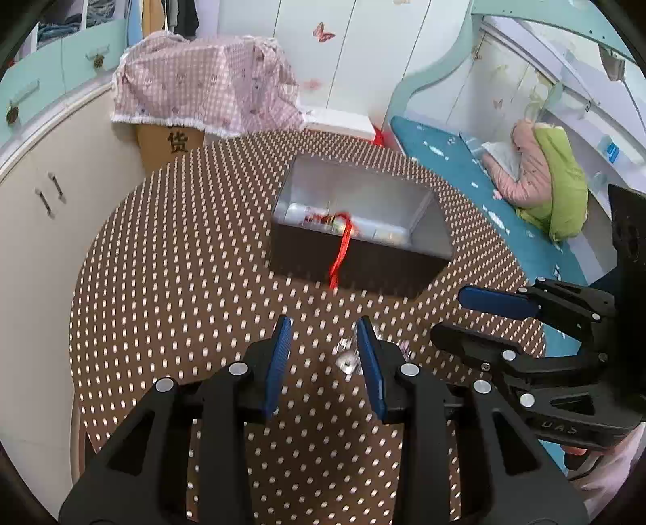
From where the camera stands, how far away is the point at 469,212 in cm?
34.4

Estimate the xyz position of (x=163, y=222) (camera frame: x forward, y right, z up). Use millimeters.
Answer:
(229, -175, 41)

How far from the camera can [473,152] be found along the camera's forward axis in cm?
127.7

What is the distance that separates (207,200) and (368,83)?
143.1cm

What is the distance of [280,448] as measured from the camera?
13.1cm

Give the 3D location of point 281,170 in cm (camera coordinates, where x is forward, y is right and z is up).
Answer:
(31.3, -5.6, 11.9)

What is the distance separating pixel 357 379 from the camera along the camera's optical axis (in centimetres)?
17.2

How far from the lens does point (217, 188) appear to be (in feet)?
0.898

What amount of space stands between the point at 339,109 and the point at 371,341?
5.257ft

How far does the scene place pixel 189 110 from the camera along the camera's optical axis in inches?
27.18

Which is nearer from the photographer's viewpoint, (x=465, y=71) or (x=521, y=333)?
(x=521, y=333)

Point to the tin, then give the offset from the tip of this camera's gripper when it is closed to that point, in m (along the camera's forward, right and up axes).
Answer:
(359, 210), offset (0.136, 0.040, 0.089)

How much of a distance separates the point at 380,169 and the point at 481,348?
1.060ft

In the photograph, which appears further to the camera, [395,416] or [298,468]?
[298,468]

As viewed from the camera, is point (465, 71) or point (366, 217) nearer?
point (366, 217)

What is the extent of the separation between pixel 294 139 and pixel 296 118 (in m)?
0.920

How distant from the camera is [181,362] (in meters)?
0.153

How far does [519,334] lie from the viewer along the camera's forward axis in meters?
0.218
